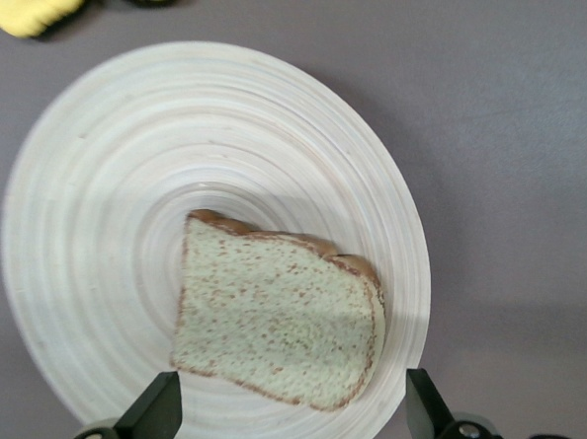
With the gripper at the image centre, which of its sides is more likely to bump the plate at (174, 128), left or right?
Left.
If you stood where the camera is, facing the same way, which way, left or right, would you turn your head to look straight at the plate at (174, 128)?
Left.
